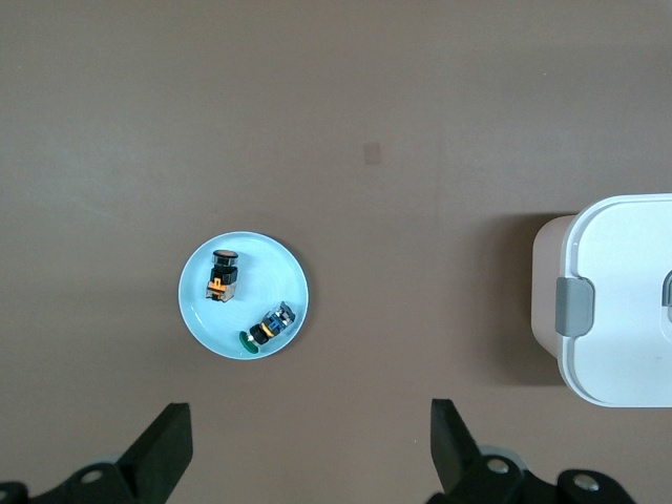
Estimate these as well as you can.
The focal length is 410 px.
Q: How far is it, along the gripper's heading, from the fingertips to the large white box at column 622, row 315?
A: ~26.8 cm.
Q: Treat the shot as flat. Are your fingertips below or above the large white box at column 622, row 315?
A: Below.
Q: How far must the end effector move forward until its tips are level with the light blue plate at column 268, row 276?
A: ~42.6 cm.
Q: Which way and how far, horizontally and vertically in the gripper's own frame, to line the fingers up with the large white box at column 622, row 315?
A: 31.3 cm right, 2.5 cm down.
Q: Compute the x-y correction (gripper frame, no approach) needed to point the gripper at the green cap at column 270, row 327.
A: 8.5 cm left, 6.9 cm down.
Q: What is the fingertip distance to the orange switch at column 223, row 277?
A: ~41.2 cm.
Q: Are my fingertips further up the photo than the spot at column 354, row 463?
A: Yes.
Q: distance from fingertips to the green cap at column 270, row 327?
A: ~40.5 cm.
